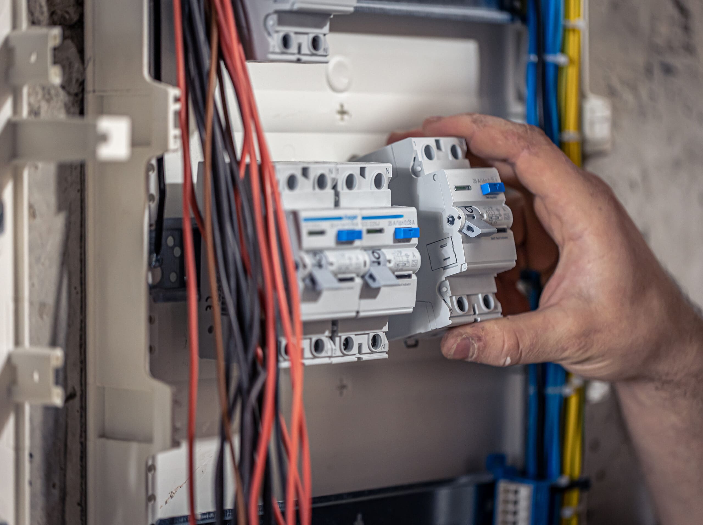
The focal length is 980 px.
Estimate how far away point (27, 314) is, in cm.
38.1
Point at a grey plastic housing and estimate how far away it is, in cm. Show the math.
Location: (450, 232)
Opposite edges: (436, 137), (462, 324)
Size in pixels = √((462 - 436)² + (324 - 137)²) = 189 px
True size ≈ 8.2 cm
Depth = focal length × true size / size in pixels = 980 × 8.2 / 189 = 42.5 cm
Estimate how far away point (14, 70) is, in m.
0.37
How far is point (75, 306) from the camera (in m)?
0.41
